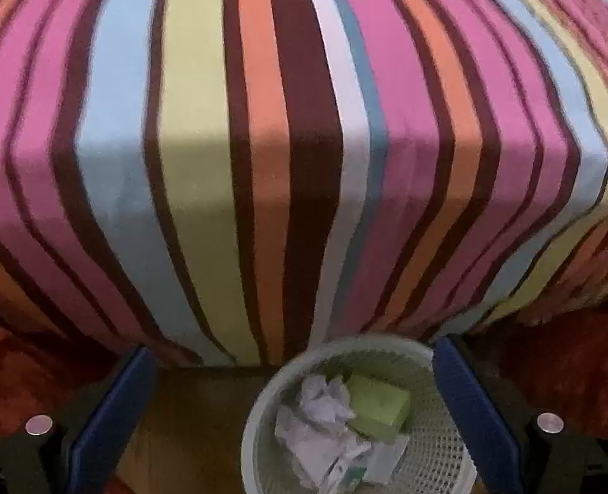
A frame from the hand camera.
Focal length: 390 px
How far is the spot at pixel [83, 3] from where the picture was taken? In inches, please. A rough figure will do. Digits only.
7
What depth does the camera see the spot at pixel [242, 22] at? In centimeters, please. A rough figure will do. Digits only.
17
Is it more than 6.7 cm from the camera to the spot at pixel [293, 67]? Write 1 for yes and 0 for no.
1
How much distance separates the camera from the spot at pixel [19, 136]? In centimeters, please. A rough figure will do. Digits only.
14
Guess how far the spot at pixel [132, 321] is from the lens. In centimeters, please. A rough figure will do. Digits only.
26
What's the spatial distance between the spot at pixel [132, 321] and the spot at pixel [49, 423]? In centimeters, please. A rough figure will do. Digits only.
20
